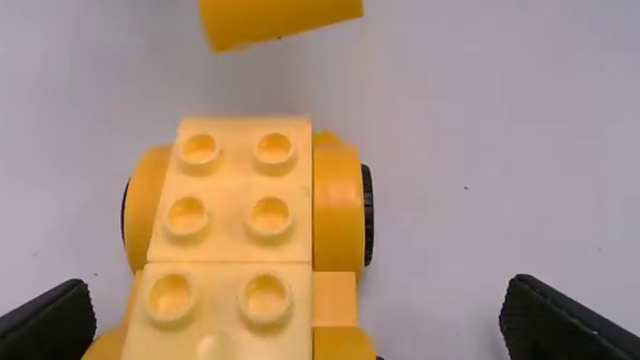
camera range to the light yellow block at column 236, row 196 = 4 inches.
